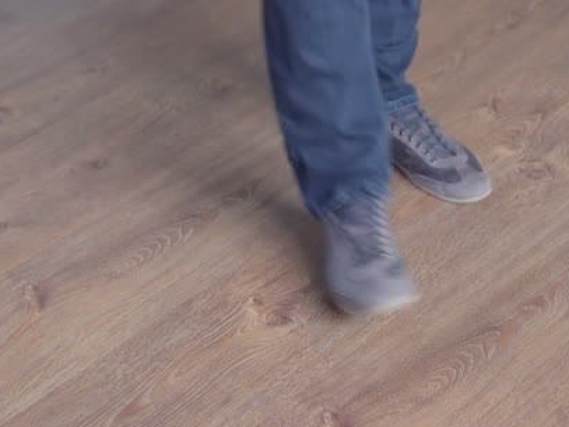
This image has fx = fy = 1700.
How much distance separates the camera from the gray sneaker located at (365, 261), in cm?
~221.6 centimetres
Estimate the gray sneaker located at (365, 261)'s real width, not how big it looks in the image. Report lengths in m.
~0.100 metres
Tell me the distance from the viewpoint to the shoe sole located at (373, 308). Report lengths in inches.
~86.8 inches
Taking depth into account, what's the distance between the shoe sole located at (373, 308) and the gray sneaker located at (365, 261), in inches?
~2.5 inches
